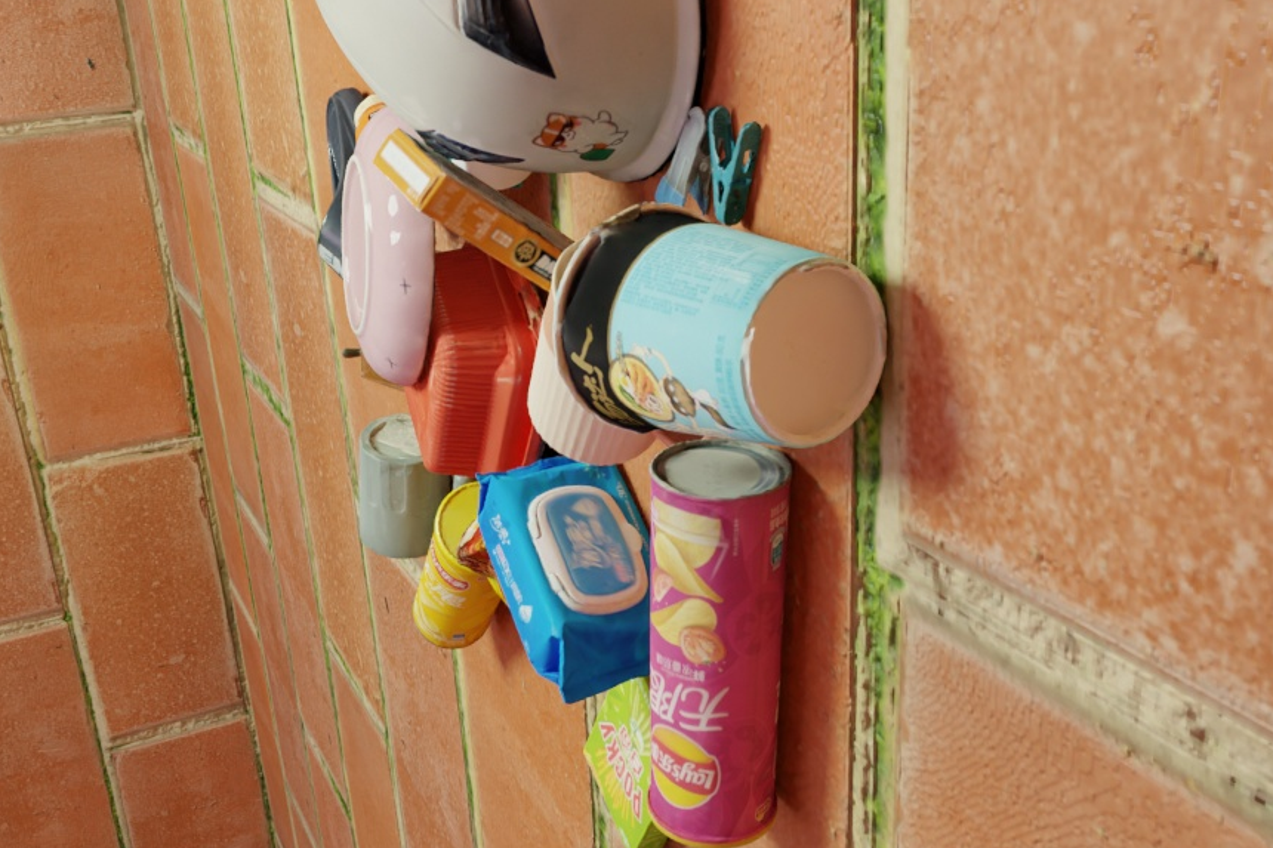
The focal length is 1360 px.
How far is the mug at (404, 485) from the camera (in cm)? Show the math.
Edges: (404, 413), (401, 558)
True span parallel to the image plane: about 12.8 cm
Span in pixels = sqrt((404 - 401)^2 + (558 - 413)^2) = 145 px
Depth = focal length * true span / span in pixels = 1360 * 12.8 / 145 = 120.1 cm
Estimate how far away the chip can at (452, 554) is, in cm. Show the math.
Edges: (477, 481), (434, 645)
True span parallel to the image plane: about 13.5 cm
Span in pixels = sqrt((477 - 434)^2 + (645 - 481)^2) = 170 px
Depth = focal length * true span / span in pixels = 1360 * 13.5 / 170 = 108.0 cm
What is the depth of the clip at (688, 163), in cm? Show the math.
Edges: (697, 106), (706, 217)
True span parallel to the image plane: about 5.5 cm
Span in pixels = sqrt((706 - 697)^2 + (217 - 106)^2) = 111 px
Depth = focal length * true span / span in pixels = 1360 * 5.5 / 111 = 67.4 cm
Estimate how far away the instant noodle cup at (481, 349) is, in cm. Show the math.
Edges: (471, 248), (471, 477)
True span parallel to the image plane: about 15.9 cm
Span in pixels = 477 - 248 = 229 px
Depth = focal length * true span / span in pixels = 1360 * 15.9 / 229 = 94.4 cm
